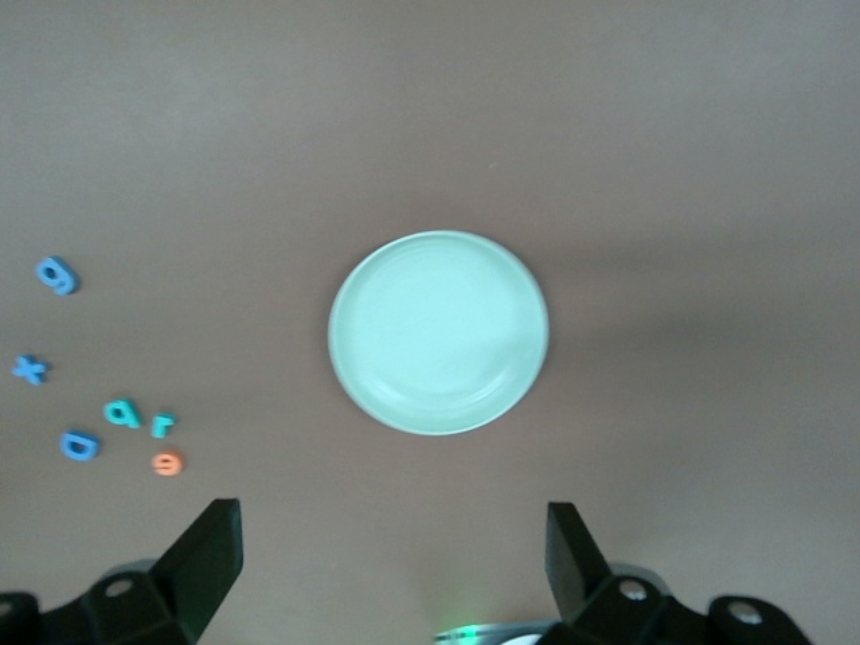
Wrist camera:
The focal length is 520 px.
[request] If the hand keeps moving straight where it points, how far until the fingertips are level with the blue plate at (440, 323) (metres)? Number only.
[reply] 0.336
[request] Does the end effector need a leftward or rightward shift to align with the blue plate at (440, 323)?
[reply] right
